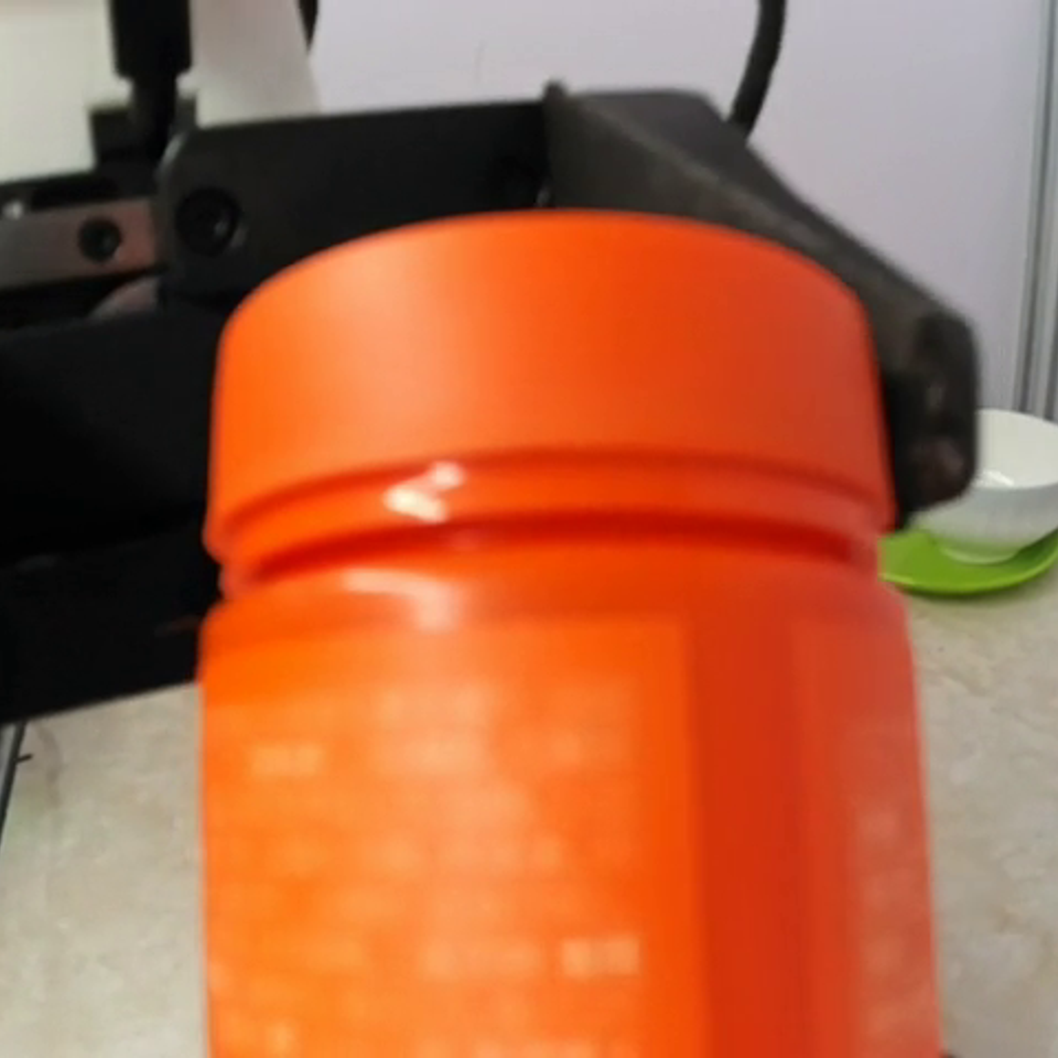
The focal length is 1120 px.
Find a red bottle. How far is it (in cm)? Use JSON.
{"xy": [565, 743], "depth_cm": 5.7}
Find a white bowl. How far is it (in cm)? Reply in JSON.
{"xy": [1026, 490], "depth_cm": 59.6}
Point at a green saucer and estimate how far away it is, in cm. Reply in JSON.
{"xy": [918, 567], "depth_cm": 65.9}
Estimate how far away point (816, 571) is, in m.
0.065
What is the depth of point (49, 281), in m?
0.131
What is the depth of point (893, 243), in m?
0.766
